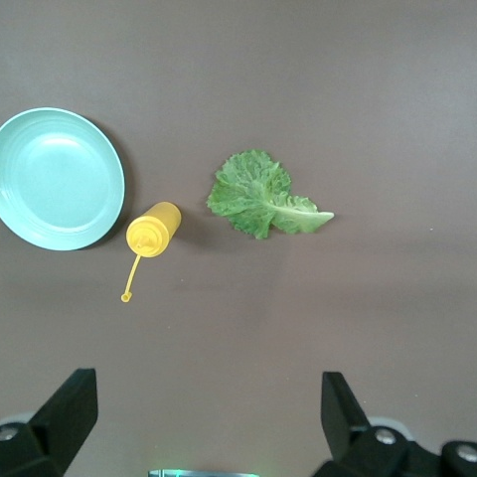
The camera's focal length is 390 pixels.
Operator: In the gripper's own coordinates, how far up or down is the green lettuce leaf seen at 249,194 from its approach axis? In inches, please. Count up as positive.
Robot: 3.1
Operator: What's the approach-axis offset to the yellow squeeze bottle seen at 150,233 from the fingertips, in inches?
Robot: 10.4
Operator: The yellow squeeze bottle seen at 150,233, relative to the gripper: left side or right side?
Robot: left
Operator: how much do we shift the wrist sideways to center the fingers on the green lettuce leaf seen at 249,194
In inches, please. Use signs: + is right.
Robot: 1.2
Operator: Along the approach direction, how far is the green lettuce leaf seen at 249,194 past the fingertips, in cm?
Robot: 39.0
